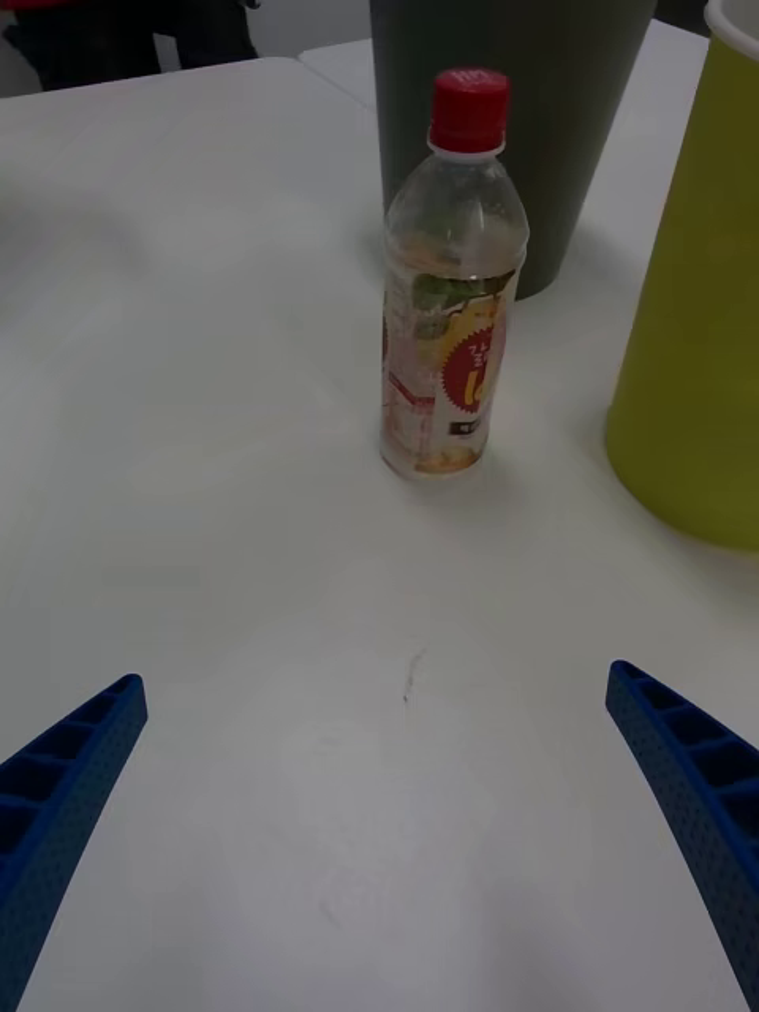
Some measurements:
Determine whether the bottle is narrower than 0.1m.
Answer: Yes
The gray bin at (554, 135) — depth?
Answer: Approximately 0.405m
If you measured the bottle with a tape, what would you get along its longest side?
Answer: Approximately 0.201m
